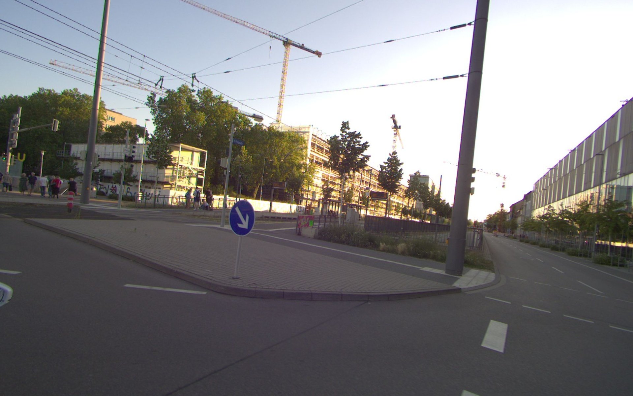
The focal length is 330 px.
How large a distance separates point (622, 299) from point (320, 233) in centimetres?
1129

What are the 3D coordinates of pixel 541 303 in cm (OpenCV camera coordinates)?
(515, 213, 750)

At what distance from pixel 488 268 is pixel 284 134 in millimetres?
56642

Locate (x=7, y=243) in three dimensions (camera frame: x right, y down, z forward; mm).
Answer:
(-6122, 687, 6420)

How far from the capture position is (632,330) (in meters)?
6.09

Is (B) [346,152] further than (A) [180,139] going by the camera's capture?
No

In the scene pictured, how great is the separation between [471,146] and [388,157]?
1727cm

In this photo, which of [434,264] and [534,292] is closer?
[534,292]

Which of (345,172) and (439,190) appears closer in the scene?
(345,172)

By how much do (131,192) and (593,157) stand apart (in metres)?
68.6

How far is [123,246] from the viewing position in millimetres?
7041

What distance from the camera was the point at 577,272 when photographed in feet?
57.1

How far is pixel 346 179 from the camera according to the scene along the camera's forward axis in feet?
59.4

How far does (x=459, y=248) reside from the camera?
9.51 metres

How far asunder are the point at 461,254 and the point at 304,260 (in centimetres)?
470

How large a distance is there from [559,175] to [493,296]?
77584 millimetres

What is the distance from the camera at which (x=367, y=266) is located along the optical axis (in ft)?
27.9

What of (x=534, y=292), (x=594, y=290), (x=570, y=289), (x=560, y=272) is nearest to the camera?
(x=534, y=292)

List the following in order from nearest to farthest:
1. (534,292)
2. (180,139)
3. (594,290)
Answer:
1. (534,292)
2. (594,290)
3. (180,139)

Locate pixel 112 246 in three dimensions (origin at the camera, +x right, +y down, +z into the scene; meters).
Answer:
(-4.37, 0.81, 6.94)

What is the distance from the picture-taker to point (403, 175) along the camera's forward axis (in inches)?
1026

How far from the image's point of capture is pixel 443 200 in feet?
205

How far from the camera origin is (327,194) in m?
51.4
